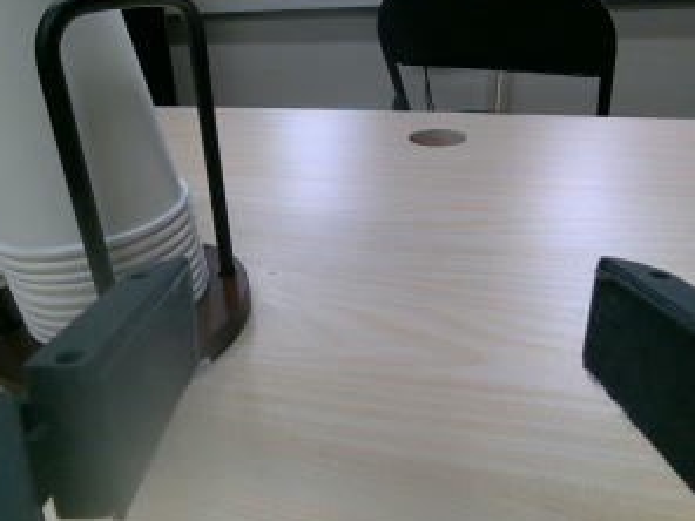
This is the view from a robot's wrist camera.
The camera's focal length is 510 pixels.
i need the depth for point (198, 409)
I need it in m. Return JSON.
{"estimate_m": 0.180}
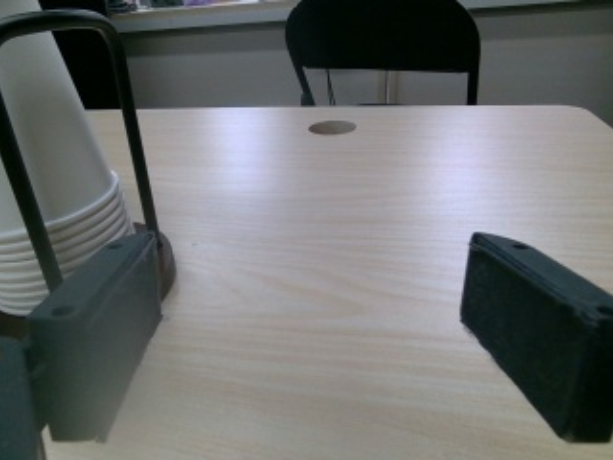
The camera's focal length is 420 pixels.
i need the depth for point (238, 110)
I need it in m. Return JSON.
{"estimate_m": 0.518}
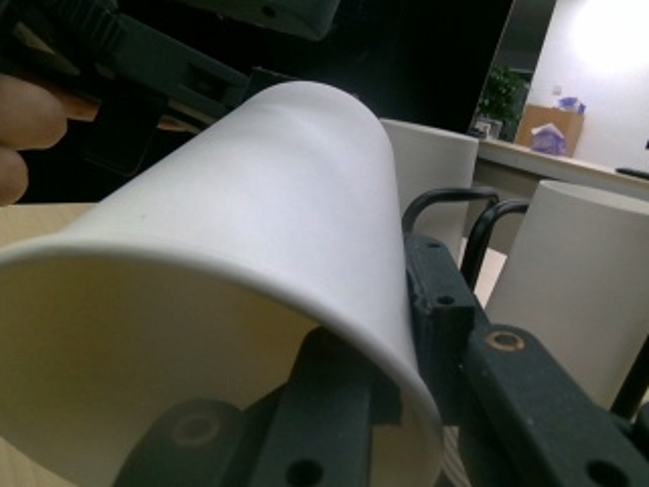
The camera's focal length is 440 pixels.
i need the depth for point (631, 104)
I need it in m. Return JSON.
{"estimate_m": 2.474}
